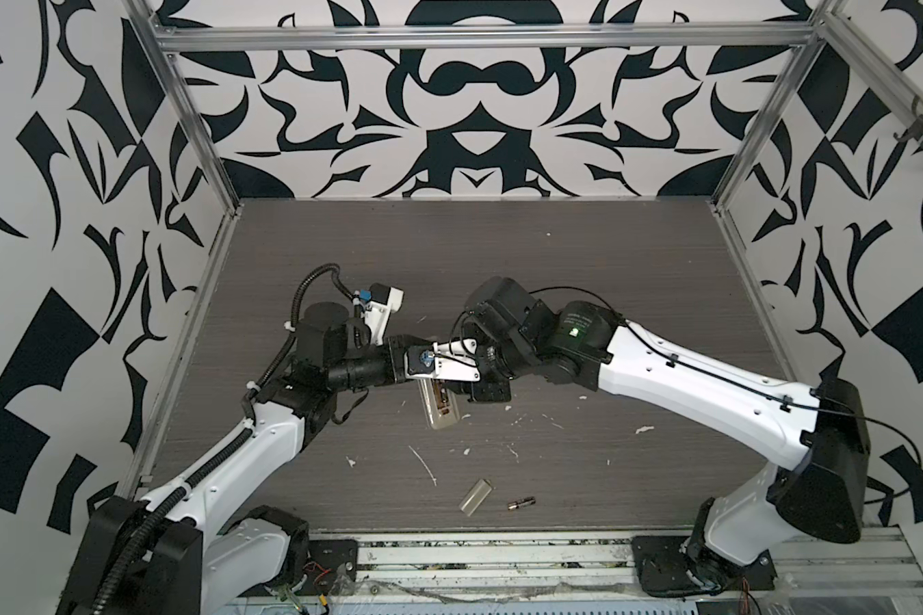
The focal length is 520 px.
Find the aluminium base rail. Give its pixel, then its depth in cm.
(432, 565), 76.5 cm
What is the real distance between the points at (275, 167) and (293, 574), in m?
0.835
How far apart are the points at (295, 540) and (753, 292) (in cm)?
100.3
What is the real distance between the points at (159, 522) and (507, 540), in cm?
52.1
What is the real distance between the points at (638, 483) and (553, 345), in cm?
45.9
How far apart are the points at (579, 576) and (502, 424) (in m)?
0.245
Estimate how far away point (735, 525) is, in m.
0.586
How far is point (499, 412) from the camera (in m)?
0.905
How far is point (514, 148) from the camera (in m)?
1.166
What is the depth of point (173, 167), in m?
1.047
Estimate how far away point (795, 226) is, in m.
1.021
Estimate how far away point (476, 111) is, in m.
1.096
